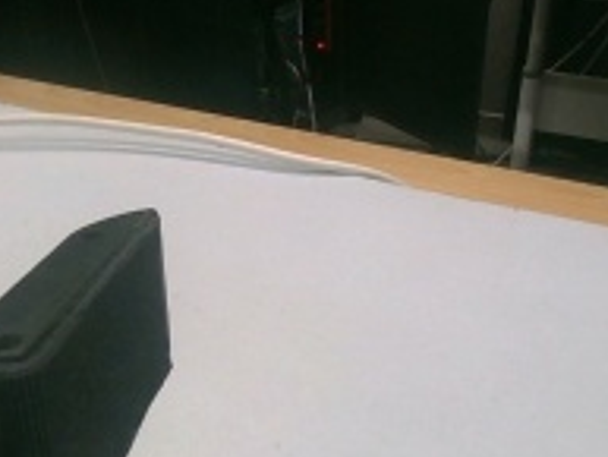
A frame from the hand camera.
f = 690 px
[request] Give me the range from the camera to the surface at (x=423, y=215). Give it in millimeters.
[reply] The surface at (x=423, y=215) sits about 385mm away.
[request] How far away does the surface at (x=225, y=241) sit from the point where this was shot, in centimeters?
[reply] Somewhere near 36.0cm.
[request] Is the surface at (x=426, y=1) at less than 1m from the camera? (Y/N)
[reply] N
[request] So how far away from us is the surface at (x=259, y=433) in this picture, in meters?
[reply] The depth is 0.241m.
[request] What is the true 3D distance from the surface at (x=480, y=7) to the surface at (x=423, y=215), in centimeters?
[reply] Close to 169.2cm.
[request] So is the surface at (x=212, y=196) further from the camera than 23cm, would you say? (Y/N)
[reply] Y
